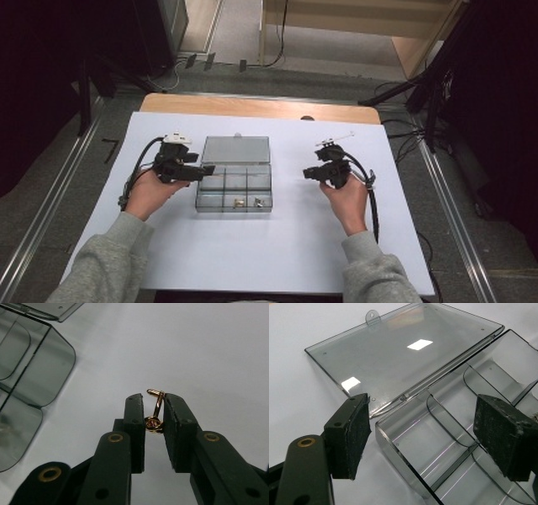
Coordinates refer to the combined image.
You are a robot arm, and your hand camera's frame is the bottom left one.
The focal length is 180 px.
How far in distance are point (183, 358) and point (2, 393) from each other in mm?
179

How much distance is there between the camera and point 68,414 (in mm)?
167

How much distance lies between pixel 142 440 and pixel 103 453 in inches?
0.78

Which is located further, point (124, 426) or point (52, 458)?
point (52, 458)

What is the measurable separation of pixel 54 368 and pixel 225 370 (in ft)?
0.458

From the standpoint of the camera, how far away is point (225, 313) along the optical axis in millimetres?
153

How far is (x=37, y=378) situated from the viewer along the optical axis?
143 mm

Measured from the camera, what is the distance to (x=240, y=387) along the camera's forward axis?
0.442ft

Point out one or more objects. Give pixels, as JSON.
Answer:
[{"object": "gold cufflink", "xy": [155, 413]}]

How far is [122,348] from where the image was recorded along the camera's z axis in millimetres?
169

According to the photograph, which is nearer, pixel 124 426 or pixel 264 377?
pixel 124 426

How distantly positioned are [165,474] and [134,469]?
62mm

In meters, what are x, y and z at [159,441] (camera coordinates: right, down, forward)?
(0.019, 0.029, 0.141)

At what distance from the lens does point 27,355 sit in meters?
0.191

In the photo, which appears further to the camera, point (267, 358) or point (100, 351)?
point (100, 351)

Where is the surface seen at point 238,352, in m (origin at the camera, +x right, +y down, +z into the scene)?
(0.083, -0.041, 0.142)

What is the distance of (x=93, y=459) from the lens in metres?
0.060

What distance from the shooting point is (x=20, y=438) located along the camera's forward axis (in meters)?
0.156
